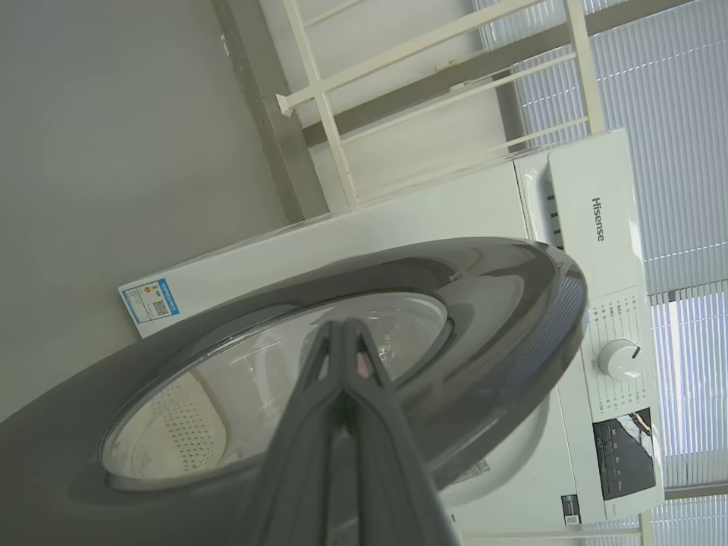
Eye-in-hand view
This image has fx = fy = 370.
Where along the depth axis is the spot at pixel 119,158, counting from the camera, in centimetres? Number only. 72.2
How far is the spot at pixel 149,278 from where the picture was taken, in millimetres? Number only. 612
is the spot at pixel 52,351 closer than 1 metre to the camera Yes
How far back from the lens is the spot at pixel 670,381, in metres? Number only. 1.333
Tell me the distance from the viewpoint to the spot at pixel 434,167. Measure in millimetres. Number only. 1237
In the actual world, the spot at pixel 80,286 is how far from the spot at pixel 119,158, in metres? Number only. 0.289
